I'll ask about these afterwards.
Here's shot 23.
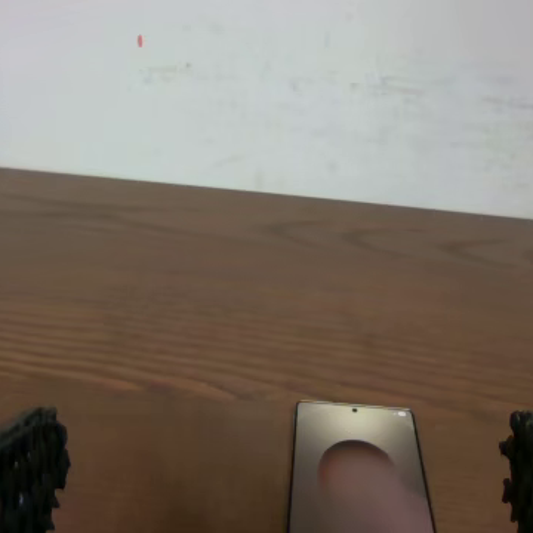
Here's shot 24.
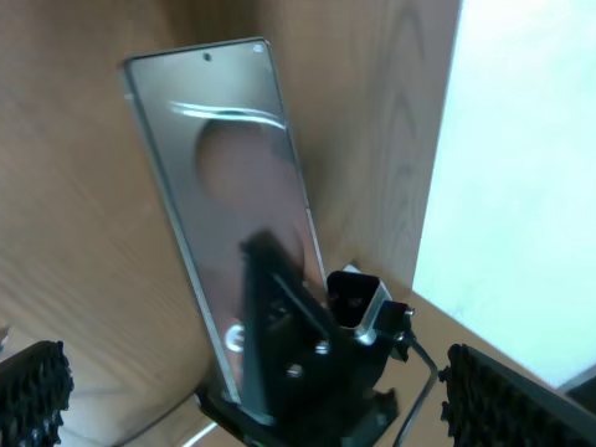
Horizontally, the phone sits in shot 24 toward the left.
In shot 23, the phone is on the right.
